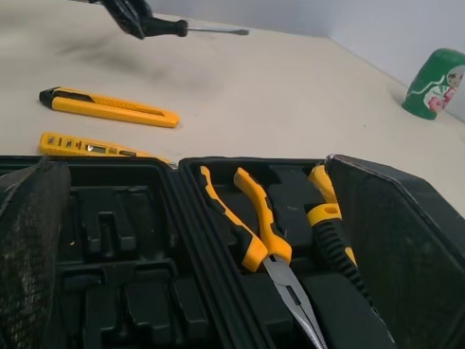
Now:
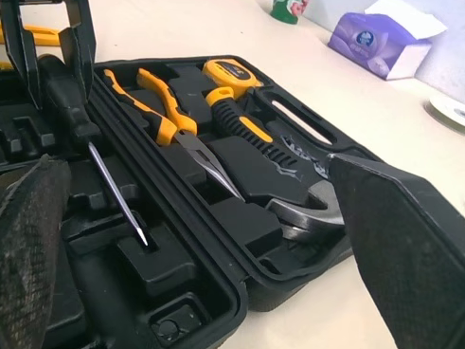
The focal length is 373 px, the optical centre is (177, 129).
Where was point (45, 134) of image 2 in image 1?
[126, 236]
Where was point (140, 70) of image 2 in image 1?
[239, 170]
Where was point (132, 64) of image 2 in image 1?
[231, 162]
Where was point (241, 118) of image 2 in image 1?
[347, 249]
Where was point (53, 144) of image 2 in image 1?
[131, 249]
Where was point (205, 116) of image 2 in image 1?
[305, 237]
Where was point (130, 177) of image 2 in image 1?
[202, 309]
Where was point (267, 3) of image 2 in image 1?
[400, 92]
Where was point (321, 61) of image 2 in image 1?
out of view
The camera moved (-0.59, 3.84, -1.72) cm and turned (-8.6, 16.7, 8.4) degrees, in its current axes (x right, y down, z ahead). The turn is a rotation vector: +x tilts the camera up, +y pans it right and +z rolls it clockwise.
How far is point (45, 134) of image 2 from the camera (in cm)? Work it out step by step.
Match in image 1: (126, 236)
Lens distortion: small
Without the rotation = (126, 236) rotated by (8.6, -16.7, -8.4) degrees = (25, 198)
Parallax in y = 198 − 134 = 64 px
Pixels from centre = 198 − 129 = 69 px
Depth = (focal length × move down − pixels from centre × move ahead) ÷ parallax = (373 × 3.84 − 69 × (-1.72)) ÷ 64 = (1432.32 − (-118.68)) ÷ 64 = 1551 ÷ 64 = 24.2 cm
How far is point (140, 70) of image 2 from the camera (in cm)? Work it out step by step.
Match in image 1: (239, 170)
Lens distortion: small
Without the rotation = (239, 170) rotated by (8.6, -16.7, -8.4) degrees = (131, 112)
Parallax in y = 112 − 70 = 42 px
Pixels from centre = 112 − 129 = -17 px
Depth = (focal length × move down − pixels from centre × move ahead) ÷ parallax = (373 × 3.84 − (-17) × (-1.72)) ÷ 42 = (1432.32 − 29.24) ÷ 42 = 1403.08 ÷ 42 = 33.4 cm
